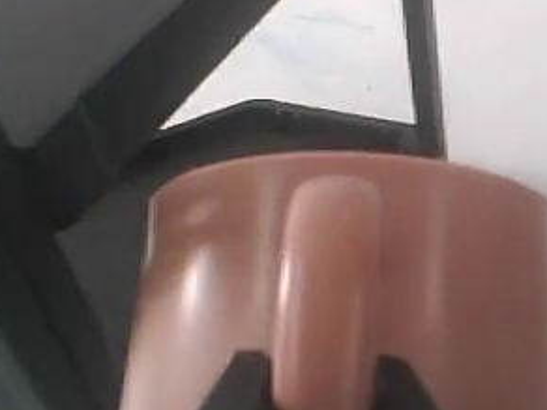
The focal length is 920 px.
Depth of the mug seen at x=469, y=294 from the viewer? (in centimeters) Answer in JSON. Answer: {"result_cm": 12}
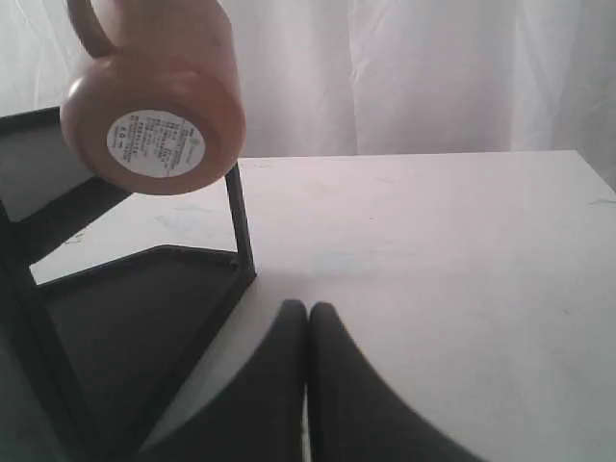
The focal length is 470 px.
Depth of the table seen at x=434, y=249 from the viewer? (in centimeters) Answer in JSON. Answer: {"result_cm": 46}
